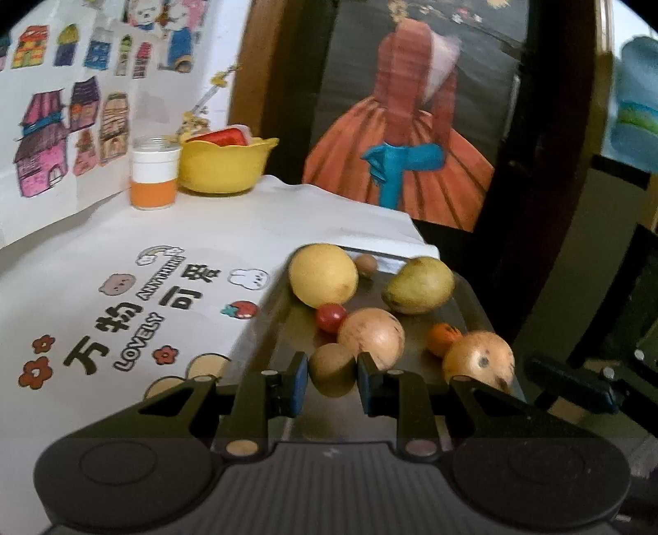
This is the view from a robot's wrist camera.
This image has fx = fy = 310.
How far apart, point to point, are the point at column 111, row 341 and the cartoon-printed cloth located at column 144, row 296? Report lengths in centimetres.
Answer: 6.1
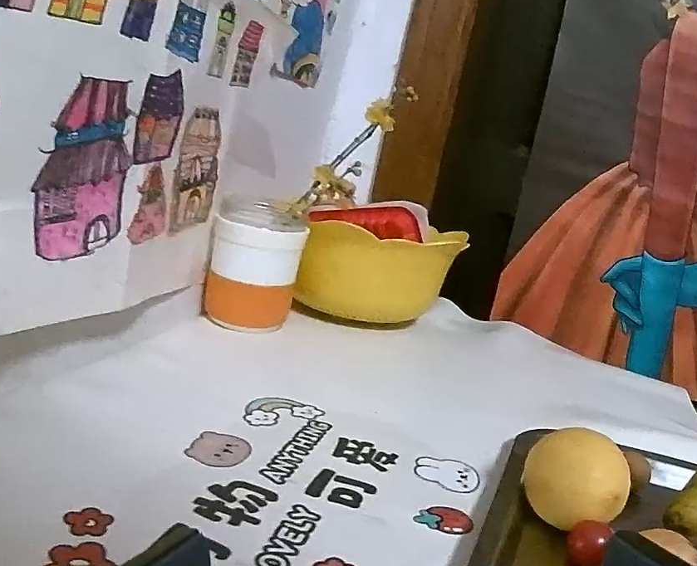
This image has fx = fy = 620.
How far apart, point to point, are the cherry tomato located at column 589, row 544 and the white printed cloth located at column 316, row 474? Report lengths in centimetres.
Answer: 14.6
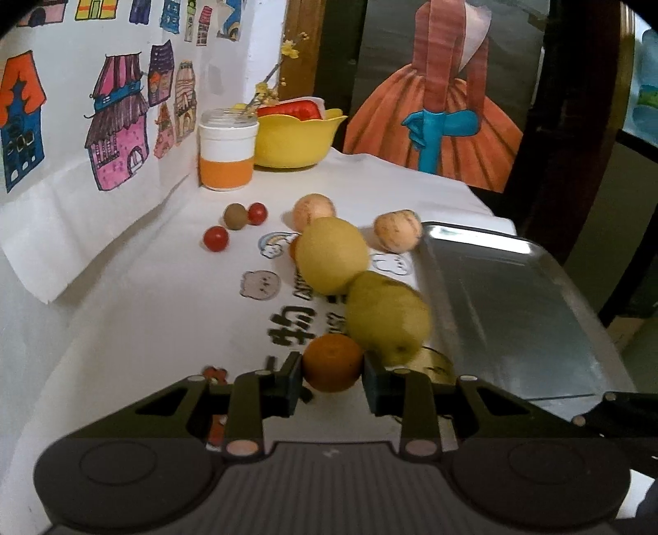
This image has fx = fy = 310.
How far apart, point to point, are the point at column 314, row 279 and the orange located at column 333, row 362? Report lengths in centimetres.
Answer: 10.0
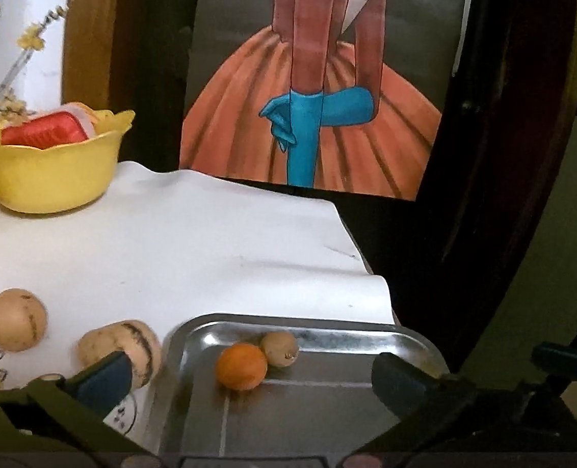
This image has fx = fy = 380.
How far apart, point to point, are the white-covered table located at column 198, row 241 and the point at column 164, row 168? Report lengths in centimetres.
Answer: 44.9
